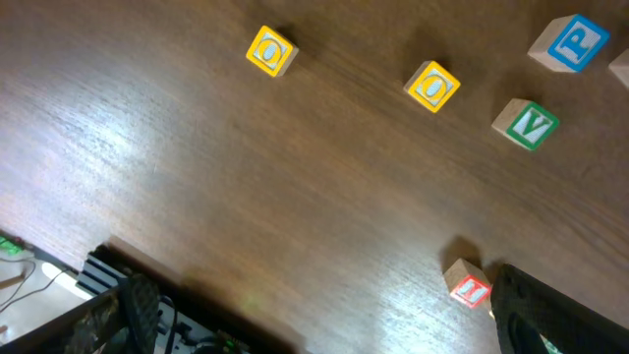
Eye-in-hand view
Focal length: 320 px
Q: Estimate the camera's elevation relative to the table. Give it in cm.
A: 30.7cm.
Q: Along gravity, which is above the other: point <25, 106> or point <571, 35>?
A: Point <571, 35>.
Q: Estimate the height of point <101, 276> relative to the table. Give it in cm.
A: 1.8cm.
